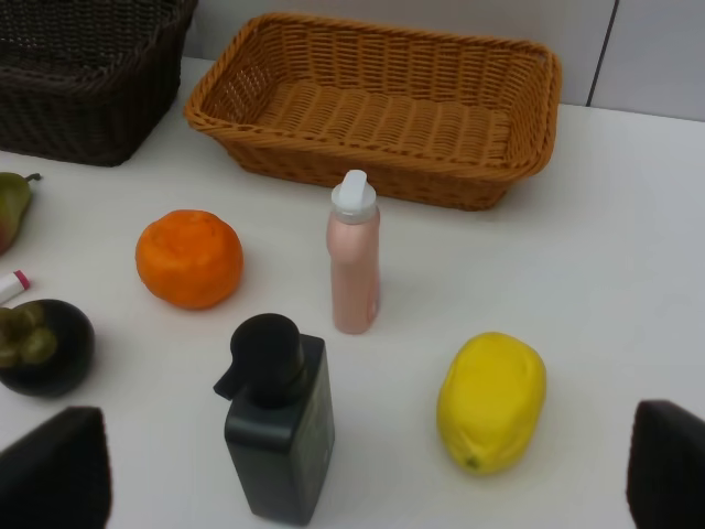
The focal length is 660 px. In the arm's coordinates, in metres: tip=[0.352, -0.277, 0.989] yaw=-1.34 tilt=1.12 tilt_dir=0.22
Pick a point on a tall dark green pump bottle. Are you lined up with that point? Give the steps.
Tall dark green pump bottle: at (282, 441)
Where the gripper would land, going straight down: below the image
Gap right in the image ≈ -0.035 m
Gap up in the image ≈ 0.087 m
Image right, in the arm's axes = (cos(yaw), sin(yaw)) = (cos(-1.34), sin(-1.34)) = (0.229, -0.973)
Image up, in the arm's axes = (-sin(yaw), cos(yaw)) = (0.973, 0.229)
Move = gap right * image right + gap up * image up = -0.035 * (0.229, -0.973) + 0.087 * (0.973, 0.229) = (0.077, 0.054) m
New position = tip + move = (0.352, -0.277) + (0.077, 0.054) = (0.429, -0.223) m
Length of the move = sqrt(0.077^2 + 0.054^2) = 0.094 m
Lined up (within 0.02 m)? 0.094 >= 0.02, so no
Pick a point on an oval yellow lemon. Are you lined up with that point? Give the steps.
Oval yellow lemon: at (492, 402)
Where the gripper would land, going straight down: below the image
Gap right in the image ≈ 0.076 m
Gap up in the image ≈ 0.134 m
Image right, in the arm's axes = (cos(yaw), sin(yaw)) = (cos(-1.34), sin(-1.34)) = (0.229, -0.973)
Image up, in the arm's axes = (-sin(yaw), cos(yaw)) = (0.973, 0.229)
Move = gap right * image right + gap up * image up = 0.076 * (0.229, -0.973) + 0.134 * (0.973, 0.229) = (0.148, -0.043) m
New position = tip + move = (0.352, -0.277) + (0.148, -0.043) = (0.500, -0.320) m
Length of the move = sqrt(0.148^2 + (-0.043)^2) = 0.154 m
Lined up (within 0.02 m)? 0.154 >= 0.02, so no
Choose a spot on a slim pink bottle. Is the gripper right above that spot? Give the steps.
Slim pink bottle: at (355, 271)
Where the gripper would land, going straight down: below the image
Gap right in the image ≈ 0.000 m
Gap up in the image ≈ 0.223 m
Image right, in the arm's axes = (cos(yaw), sin(yaw)) = (cos(-1.34), sin(-1.34)) = (0.229, -0.973)
Image up, in the arm's axes = (-sin(yaw), cos(yaw)) = (0.973, 0.229)
Move = gap right * image right + gap up * image up = 0.000 * (0.229, -0.973) + 0.223 * (0.973, 0.229) = (0.217, 0.051) m
New position = tip + move = (0.352, -0.277) + (0.217, 0.051) = (0.569, -0.226) m
Length of the move = sqrt(0.217^2 + 0.051^2) = 0.223 m
Lined up (within 0.02 m)? 0.223 >= 0.02, so no
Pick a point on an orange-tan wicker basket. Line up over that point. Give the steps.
Orange-tan wicker basket: at (486, 182)
Where the gripper would land, going straight down: below the image
Gap right in the image ≈ 0.100 m
Gap up in the image ≈ 0.327 m
Image right, in the arm's axes = (cos(yaw), sin(yaw)) = (cos(-1.34), sin(-1.34)) = (0.229, -0.973)
Image up, in the arm's axes = (-sin(yaw), cos(yaw)) = (0.973, 0.229)
Move = gap right * image right + gap up * image up = 0.100 * (0.229, -0.973) + 0.327 * (0.973, 0.229) = (0.341, -0.022) m
New position = tip + move = (0.352, -0.277) + (0.341, -0.022) = (0.693, -0.299) m
Length of the move = sqrt(0.341^2 + (-0.022)^2) = 0.342 m
Already lined up (within 0.02 m)? 0.342 >= 0.02, so no
